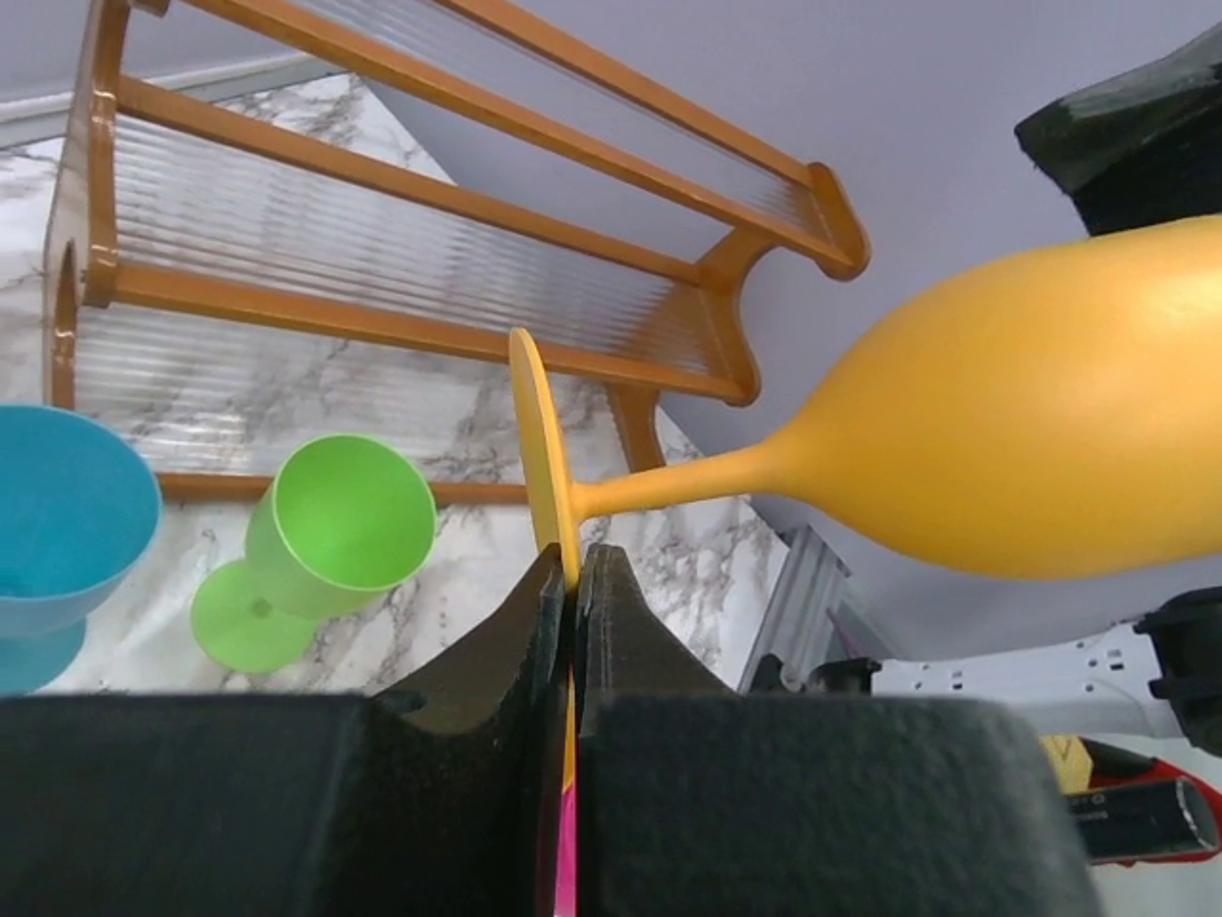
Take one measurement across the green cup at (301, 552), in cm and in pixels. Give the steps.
Physical size ≈ 6.6 cm
Edge pixels: (253, 519), (369, 599)
Size in the image = √((369 - 253)² + (599 - 519)²) = 141 px
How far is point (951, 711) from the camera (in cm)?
3.4
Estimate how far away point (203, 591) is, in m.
0.456
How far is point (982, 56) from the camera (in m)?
0.585
